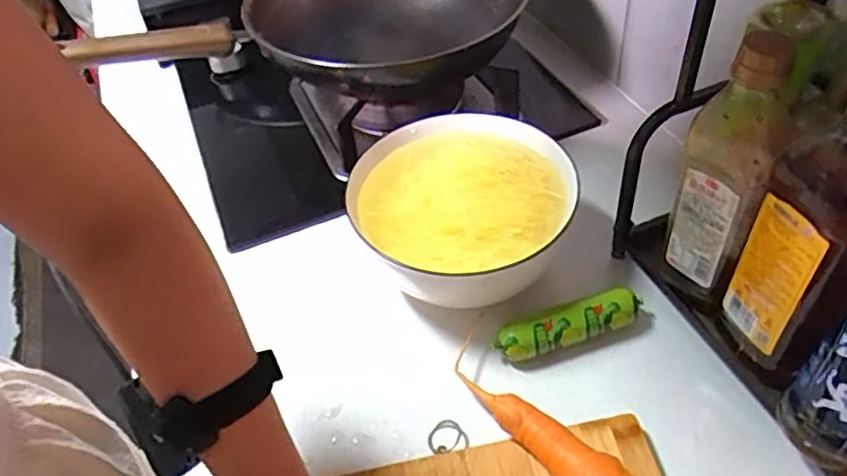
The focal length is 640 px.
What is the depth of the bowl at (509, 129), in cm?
58.6
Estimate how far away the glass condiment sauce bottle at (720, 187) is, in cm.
47.7
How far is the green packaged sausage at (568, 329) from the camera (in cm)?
53.0
